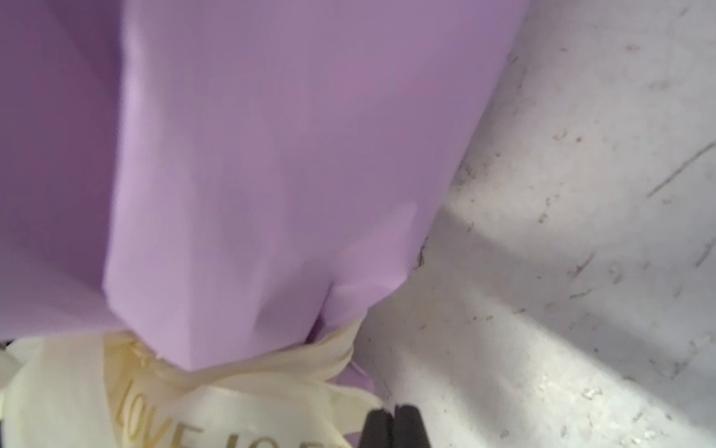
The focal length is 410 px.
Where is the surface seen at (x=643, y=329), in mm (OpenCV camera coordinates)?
(73, 25, 99)

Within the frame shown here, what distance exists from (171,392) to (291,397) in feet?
0.087

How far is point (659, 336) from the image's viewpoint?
9.7 centimetres

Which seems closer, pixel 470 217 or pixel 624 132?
pixel 624 132

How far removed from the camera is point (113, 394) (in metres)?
0.093

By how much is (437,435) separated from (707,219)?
4.07 inches

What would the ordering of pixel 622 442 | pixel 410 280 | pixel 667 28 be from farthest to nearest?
pixel 410 280 > pixel 622 442 > pixel 667 28

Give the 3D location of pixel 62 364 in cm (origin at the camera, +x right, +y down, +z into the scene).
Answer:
(-6.5, 2.8, 9.7)

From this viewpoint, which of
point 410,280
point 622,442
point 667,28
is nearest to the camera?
point 667,28

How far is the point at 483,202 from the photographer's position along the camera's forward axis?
11.9 centimetres

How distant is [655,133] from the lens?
3.53 inches

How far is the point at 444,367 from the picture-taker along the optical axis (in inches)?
5.42

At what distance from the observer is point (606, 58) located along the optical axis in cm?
9.3

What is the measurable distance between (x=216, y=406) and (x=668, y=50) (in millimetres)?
125

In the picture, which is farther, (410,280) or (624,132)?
(410,280)

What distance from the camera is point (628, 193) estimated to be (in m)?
0.095

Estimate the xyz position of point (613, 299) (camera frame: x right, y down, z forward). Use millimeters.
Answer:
(66, 18, 102)

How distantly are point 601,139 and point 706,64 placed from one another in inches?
0.98

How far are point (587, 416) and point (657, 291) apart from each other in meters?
0.039

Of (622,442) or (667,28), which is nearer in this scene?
(667,28)

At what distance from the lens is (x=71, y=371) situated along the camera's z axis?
96mm

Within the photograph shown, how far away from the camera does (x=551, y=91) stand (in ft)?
0.333

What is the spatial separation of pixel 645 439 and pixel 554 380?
0.024 m
